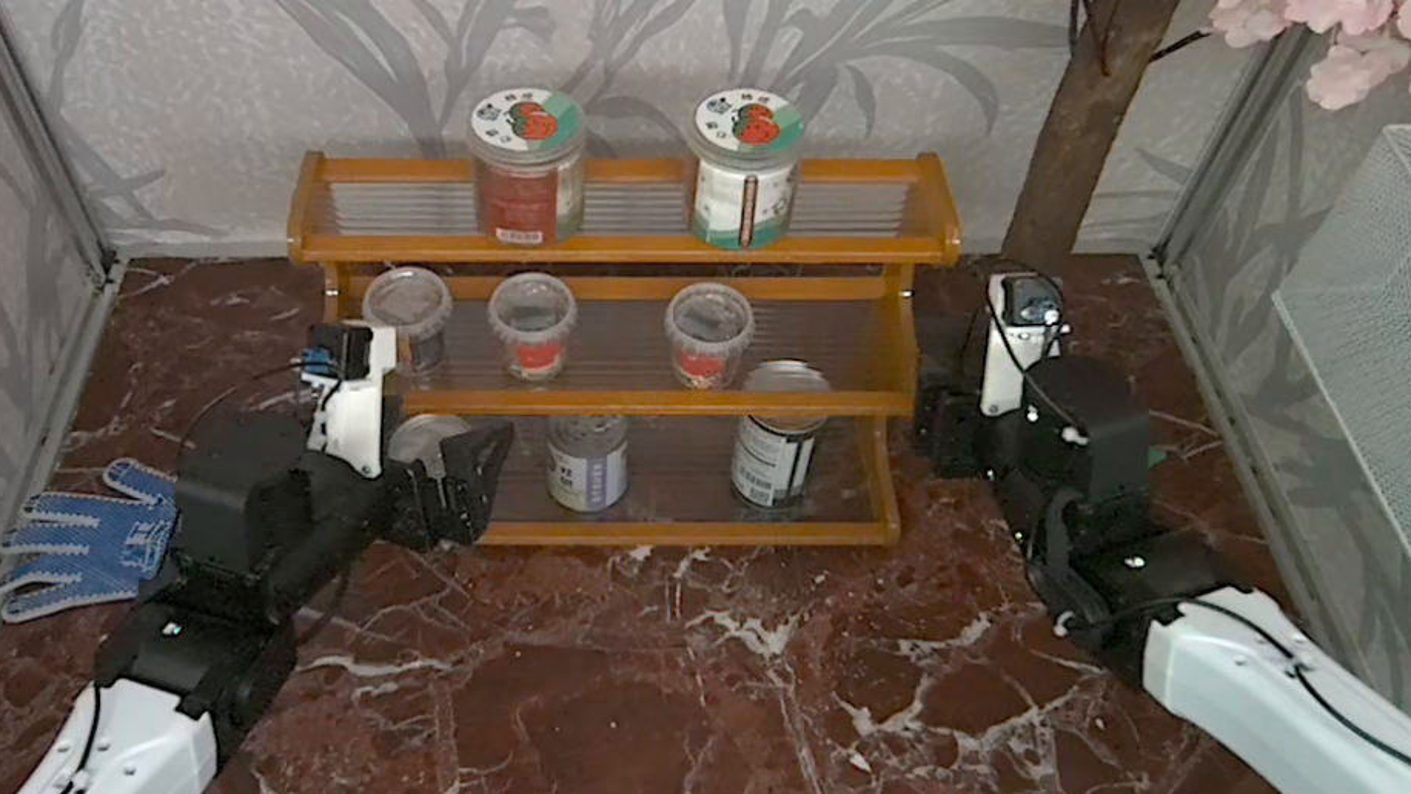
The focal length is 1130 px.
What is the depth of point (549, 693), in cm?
92.3
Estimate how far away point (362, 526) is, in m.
0.678
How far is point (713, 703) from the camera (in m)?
0.915
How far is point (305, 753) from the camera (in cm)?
88.6
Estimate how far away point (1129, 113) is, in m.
0.887
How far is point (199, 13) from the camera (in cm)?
105.0
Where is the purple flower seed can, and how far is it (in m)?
(589, 461), 0.957 m
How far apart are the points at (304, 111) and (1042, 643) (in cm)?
84.3
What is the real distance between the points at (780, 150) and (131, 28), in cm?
64.4
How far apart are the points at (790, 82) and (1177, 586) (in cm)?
66.3
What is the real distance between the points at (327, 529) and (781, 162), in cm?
39.4
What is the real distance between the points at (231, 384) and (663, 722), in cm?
53.4
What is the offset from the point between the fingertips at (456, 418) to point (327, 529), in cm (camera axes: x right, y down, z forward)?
-6.2, 5.7, -12.0
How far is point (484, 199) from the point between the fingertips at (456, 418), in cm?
15.9
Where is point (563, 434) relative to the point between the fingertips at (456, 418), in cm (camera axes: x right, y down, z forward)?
6.9, 2.4, 18.2
